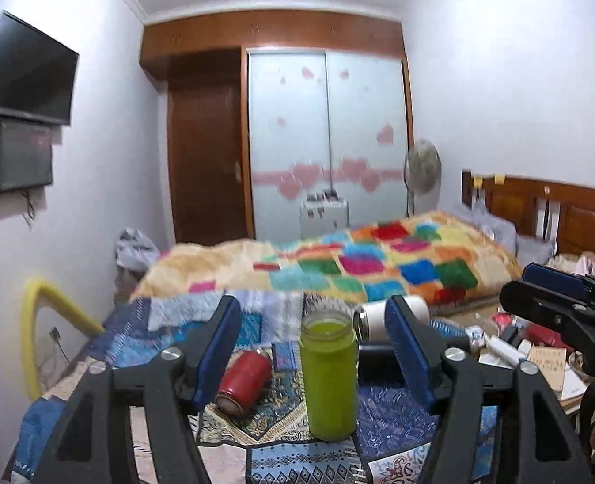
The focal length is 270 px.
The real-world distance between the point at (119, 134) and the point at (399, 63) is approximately 2.59 m.
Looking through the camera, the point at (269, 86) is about 2.06 m away.
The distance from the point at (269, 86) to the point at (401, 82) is 1.25 m.
